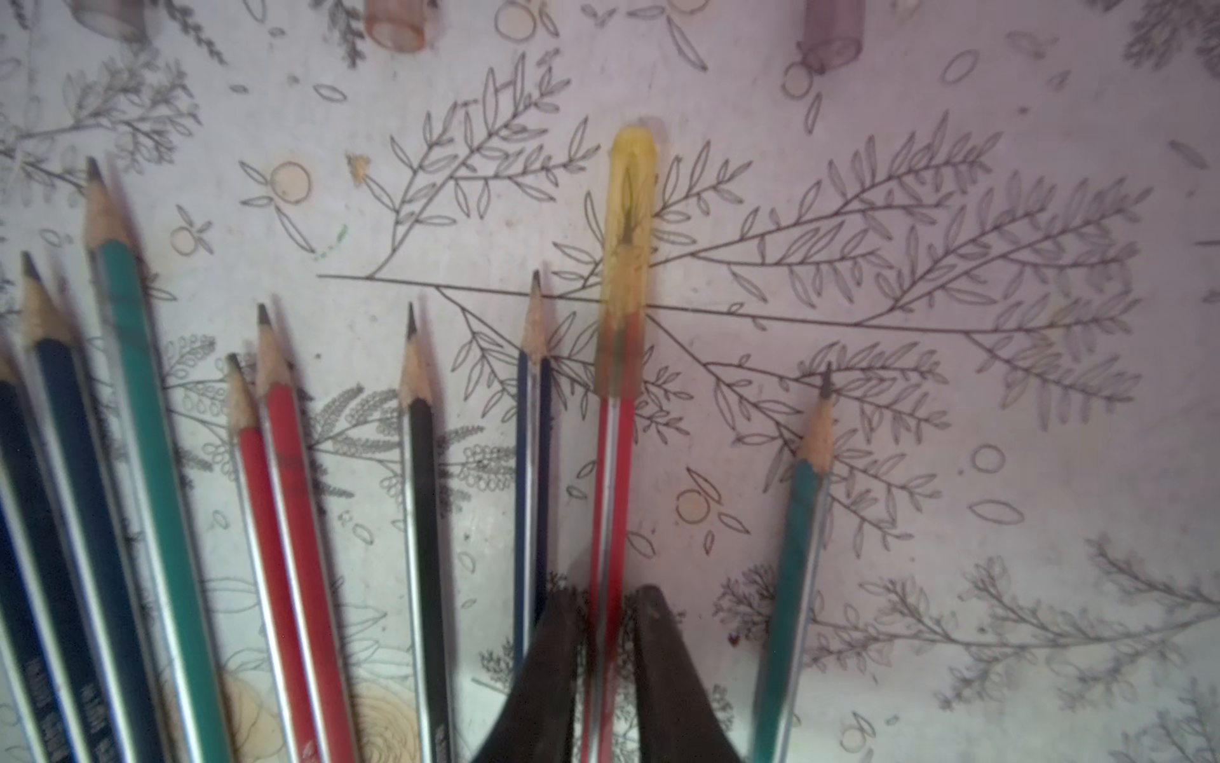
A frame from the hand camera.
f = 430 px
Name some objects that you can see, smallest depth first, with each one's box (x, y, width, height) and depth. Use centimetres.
- teal pencil: [750, 366, 83, 397]; 9.1 cm
- dark blue pencil: [513, 271, 39, 400]; 9.2 cm
- teal pencil: [84, 158, 152, 605]; 9.2 cm
- black pencil: [399, 306, 53, 457]; 9.7 cm

